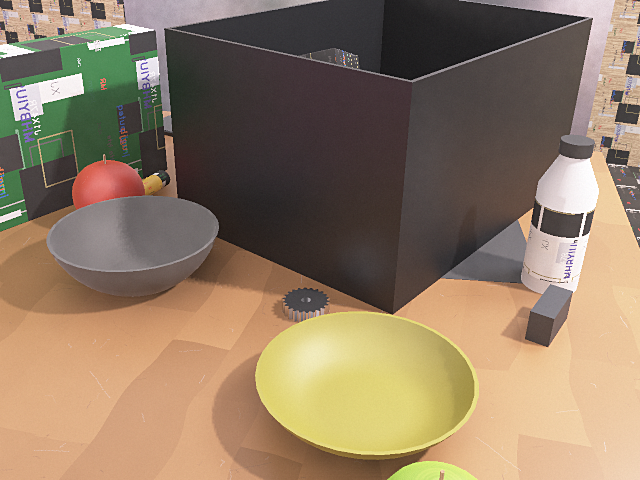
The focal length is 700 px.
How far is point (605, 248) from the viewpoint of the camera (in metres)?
0.779

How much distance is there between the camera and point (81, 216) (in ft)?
2.344

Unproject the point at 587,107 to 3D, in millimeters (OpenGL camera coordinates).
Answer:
(480, 238, -1249)

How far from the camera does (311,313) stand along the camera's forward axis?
2.076ft

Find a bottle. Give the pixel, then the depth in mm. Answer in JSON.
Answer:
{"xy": [561, 218], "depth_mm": 649}

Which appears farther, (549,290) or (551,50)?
(551,50)

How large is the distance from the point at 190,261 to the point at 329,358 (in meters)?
0.162

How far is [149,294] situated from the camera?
659 mm

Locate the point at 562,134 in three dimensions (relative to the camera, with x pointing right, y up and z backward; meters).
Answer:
(0.304, 0.132, -0.872)

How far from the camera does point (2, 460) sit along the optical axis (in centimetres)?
48.1

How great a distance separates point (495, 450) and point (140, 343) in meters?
0.306

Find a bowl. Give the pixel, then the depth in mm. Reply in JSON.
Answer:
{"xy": [133, 243], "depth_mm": 739}

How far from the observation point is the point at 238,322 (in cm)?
63.5

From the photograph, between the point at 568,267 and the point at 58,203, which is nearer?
the point at 568,267

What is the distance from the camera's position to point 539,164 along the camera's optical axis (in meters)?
0.840

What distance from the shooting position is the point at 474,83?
0.635 metres

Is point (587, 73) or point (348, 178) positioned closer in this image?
point (348, 178)

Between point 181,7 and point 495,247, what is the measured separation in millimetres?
851

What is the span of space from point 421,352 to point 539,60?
1.187ft
